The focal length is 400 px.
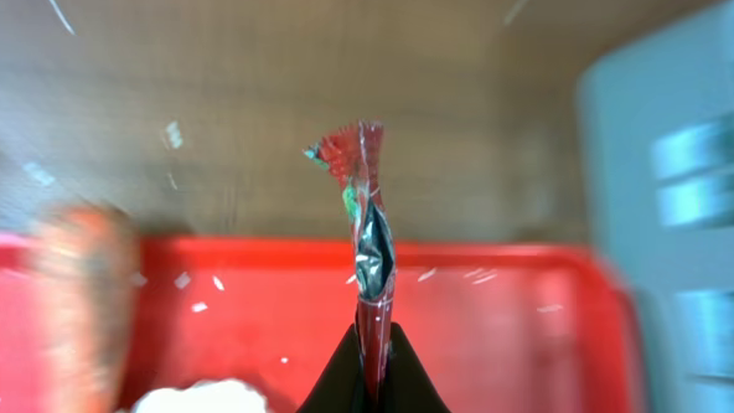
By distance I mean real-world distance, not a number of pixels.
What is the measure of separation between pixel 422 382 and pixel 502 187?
223 millimetres

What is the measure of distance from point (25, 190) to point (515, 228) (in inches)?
10.66

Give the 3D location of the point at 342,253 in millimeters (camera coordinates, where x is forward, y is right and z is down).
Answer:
(216, -13, 25)

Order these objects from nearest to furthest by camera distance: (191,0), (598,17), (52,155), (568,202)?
(52,155), (191,0), (568,202), (598,17)

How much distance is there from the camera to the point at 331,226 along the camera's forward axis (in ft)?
0.76

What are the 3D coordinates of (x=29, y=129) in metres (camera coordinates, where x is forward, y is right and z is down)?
(0.195, -0.162, -0.037)

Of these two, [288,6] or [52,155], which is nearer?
[52,155]

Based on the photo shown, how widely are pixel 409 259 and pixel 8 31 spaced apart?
232 millimetres

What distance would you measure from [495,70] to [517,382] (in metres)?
0.21

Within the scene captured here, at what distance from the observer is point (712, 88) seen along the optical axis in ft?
0.70

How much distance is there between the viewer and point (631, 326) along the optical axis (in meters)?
0.26

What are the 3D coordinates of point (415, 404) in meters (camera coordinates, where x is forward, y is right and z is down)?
(0.059, 0.007, 0.029)

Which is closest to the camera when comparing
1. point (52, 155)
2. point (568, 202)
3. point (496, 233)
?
point (52, 155)

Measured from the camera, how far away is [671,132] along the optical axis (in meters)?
0.23

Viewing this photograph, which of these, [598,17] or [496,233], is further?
[598,17]

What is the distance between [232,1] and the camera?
0.763ft

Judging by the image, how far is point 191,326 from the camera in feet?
0.66

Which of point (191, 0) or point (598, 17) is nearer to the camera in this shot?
point (191, 0)

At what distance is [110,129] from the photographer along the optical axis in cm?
20.5

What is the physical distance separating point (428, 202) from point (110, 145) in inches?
6.92

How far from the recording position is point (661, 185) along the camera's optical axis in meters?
0.24

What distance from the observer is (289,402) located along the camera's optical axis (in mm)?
208

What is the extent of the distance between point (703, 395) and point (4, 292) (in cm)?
35.7
